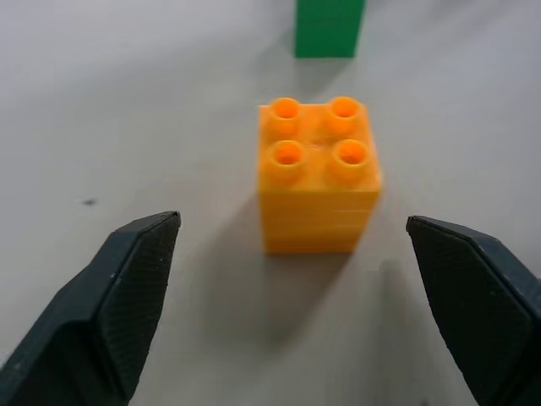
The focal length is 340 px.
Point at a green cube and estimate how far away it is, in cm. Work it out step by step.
Position in the image: (330, 29)
Opposite edges: (294, 29), (359, 29)
Apparent size = 359 - 294 = 65 px
Real size ≈ 3.2 cm
Depth = focal length × real size / apparent size = 340 × 3.2 / 65 = 16.7 cm
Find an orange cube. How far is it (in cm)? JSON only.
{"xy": [317, 176], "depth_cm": 8.8}
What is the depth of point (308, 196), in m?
0.088
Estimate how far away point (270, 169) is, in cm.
8.7
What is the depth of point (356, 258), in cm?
10.9
